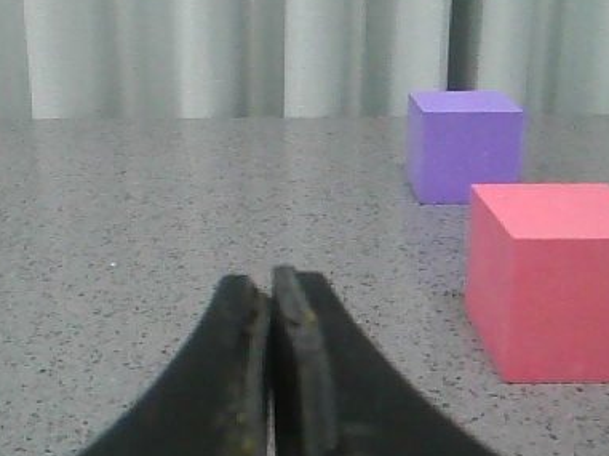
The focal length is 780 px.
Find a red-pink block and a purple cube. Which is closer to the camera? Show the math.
Red-pink block: pixel (571, 266), depth ≈ 29.2 cm
Purple cube: pixel (464, 135), depth ≈ 48.2 cm
Depths: 29.2 < 48.2
Closer: red-pink block
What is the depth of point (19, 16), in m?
0.721
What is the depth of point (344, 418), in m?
0.076
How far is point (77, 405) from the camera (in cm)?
29.5
